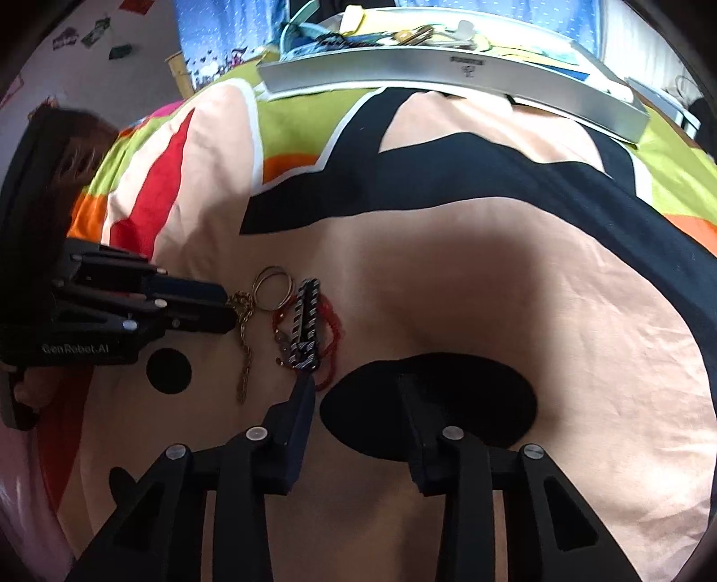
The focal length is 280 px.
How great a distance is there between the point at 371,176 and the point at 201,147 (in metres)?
0.19

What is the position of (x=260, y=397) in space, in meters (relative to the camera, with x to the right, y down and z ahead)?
(-0.049, 0.045, 0.134)

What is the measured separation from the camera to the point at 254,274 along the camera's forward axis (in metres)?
0.17

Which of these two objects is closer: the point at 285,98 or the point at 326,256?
the point at 326,256

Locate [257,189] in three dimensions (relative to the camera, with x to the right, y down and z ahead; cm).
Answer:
(-7.5, -9.5, 19.0)

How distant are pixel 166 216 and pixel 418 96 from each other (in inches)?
9.49

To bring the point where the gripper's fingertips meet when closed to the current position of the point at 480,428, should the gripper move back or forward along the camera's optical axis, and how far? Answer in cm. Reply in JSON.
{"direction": "back", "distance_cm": 2.4}

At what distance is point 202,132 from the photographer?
21.4 cm

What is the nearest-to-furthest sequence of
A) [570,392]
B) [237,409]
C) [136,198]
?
1. [570,392]
2. [237,409]
3. [136,198]

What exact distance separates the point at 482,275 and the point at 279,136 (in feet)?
0.61

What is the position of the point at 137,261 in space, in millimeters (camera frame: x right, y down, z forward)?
(-142, -33, 138)

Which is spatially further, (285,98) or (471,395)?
(285,98)

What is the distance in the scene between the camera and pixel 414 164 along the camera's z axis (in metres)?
0.15

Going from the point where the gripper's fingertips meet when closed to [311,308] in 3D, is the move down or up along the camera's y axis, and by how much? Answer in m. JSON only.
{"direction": "up", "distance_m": 0.039}

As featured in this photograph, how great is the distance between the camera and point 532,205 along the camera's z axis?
0.12 m

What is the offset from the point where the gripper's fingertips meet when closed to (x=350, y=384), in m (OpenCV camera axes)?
(-0.003, -0.001, 0.002)

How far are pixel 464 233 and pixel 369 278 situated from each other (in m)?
0.06

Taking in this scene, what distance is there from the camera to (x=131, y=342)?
8.8 cm

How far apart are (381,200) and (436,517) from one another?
16.5cm

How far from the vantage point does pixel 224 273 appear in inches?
6.79

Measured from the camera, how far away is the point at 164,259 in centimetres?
18.0

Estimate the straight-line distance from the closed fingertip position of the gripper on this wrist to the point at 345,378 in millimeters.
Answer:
8

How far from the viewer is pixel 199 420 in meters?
0.12

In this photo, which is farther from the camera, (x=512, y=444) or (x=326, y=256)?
(x=326, y=256)

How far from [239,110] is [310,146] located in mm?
114

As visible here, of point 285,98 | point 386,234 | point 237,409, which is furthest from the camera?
point 285,98

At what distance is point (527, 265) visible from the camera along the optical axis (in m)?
0.11
